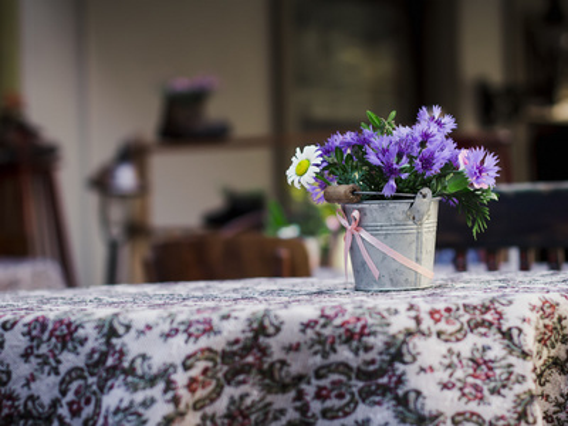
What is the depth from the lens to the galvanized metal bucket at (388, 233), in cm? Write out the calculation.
Edge pixels: (387, 199), (387, 290)
True size across the line of sight ≈ 10.3 cm
Apparent size = 290 - 199 = 91 px
Focal length ≈ 1600 px
Depth = focal length × true size / apparent size = 1600 × 10.3 / 91 = 181.1 cm
